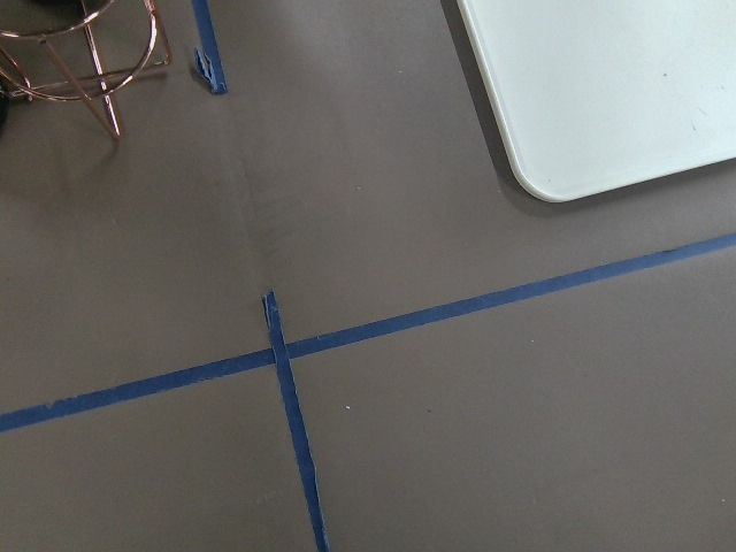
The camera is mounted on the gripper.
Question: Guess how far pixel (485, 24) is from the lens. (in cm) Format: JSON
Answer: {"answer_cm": 40.5}

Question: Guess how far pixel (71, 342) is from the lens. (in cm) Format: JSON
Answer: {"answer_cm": 31.5}

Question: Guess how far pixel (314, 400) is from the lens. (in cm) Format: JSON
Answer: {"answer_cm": 33.8}

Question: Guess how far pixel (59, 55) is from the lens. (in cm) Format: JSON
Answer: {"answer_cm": 33.9}

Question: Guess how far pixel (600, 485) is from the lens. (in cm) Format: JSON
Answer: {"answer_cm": 36.7}

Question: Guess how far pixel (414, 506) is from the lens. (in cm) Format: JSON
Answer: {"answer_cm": 34.0}

